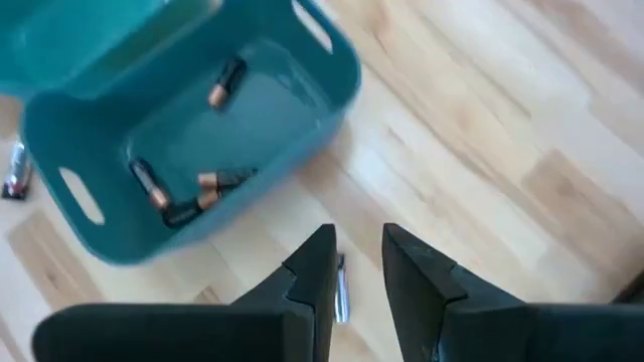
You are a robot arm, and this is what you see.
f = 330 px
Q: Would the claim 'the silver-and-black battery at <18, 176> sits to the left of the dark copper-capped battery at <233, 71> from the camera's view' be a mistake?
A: no
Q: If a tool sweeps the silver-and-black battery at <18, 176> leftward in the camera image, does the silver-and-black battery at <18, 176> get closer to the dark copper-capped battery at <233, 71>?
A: no
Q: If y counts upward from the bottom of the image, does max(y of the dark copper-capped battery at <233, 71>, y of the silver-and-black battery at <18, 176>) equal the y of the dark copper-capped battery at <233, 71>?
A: yes
